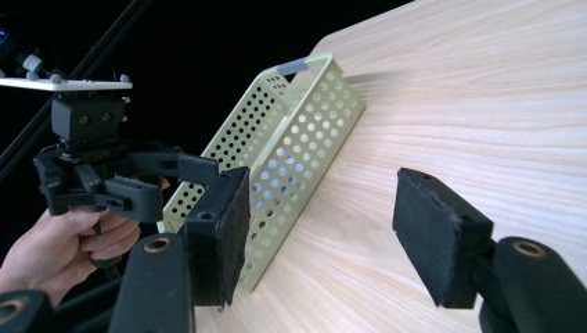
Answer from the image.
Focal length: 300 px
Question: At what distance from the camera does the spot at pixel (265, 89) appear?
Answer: 517 millimetres

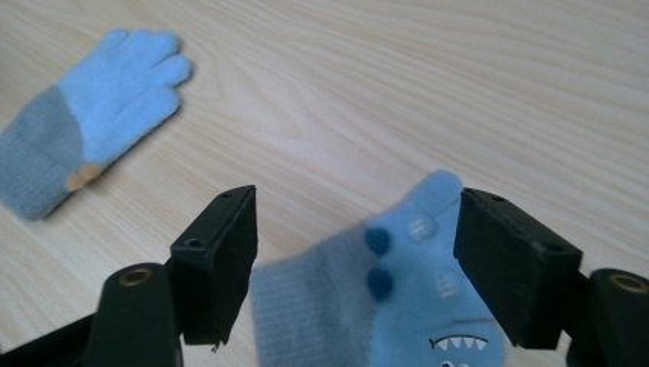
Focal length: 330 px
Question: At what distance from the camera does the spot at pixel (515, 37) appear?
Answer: 197 millimetres

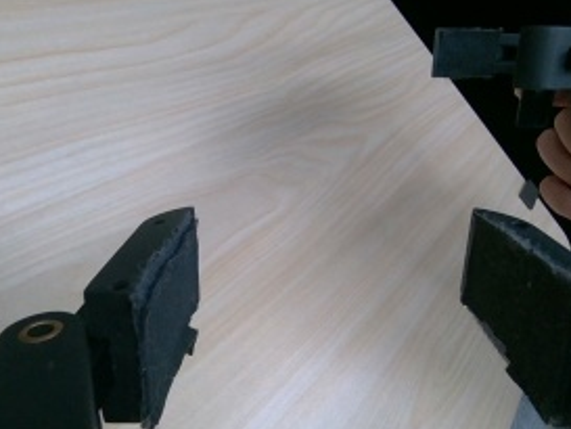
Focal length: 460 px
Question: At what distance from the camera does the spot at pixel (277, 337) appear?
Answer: 255 millimetres

